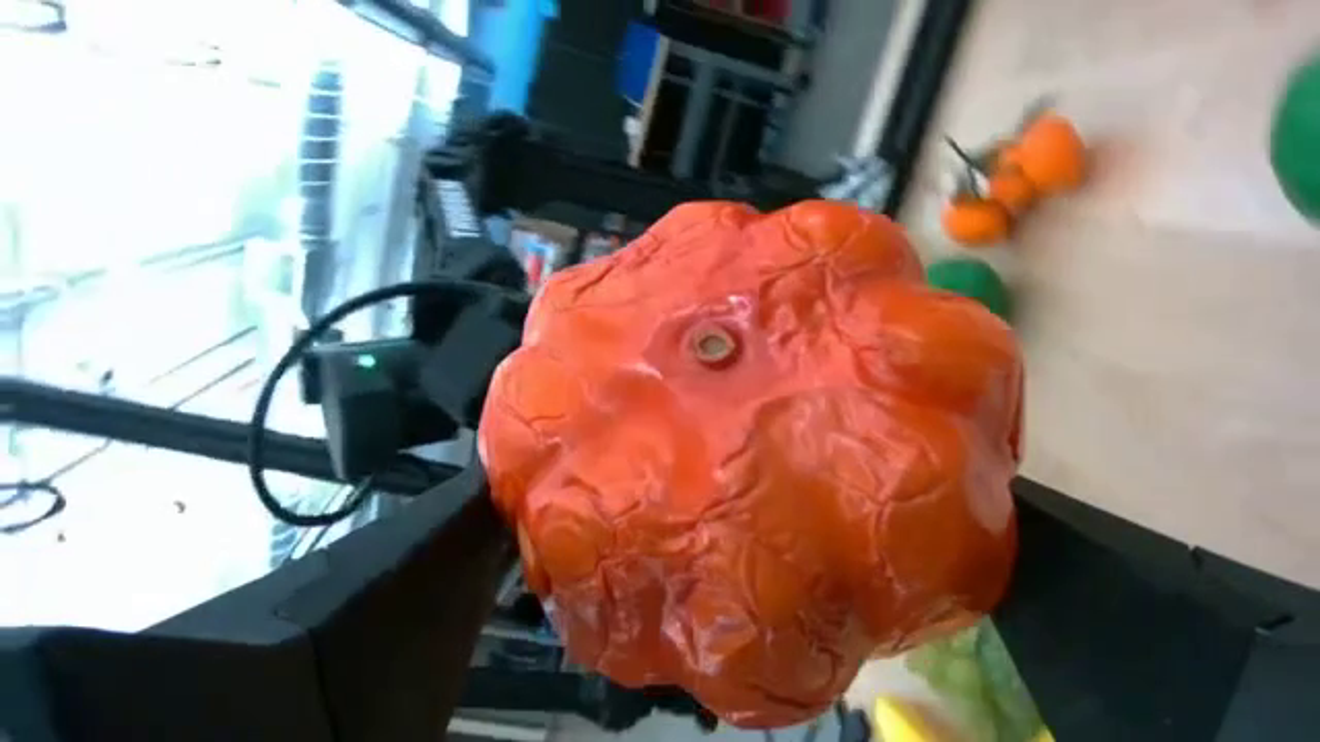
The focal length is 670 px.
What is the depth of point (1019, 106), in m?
0.50
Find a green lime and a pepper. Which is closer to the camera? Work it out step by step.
Green lime: at (982, 281), depth ≈ 44.1 cm
Pepper: at (749, 435), depth ≈ 8.1 cm
Comparison: 8.1 < 44.1
Closer: pepper
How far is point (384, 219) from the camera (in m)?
4.42
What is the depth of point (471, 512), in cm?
9.0
